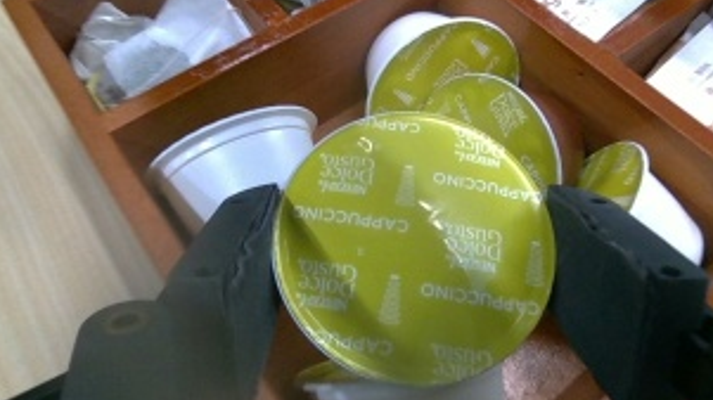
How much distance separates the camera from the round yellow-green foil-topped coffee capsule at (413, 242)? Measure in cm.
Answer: 8.6 cm.
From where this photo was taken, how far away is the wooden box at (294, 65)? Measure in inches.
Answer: It's roughly 6.4 in from the lens.
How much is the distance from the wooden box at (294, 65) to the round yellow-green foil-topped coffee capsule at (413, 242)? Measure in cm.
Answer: ~9.6 cm
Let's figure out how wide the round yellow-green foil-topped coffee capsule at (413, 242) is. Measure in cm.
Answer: I'd estimate 4.8 cm.
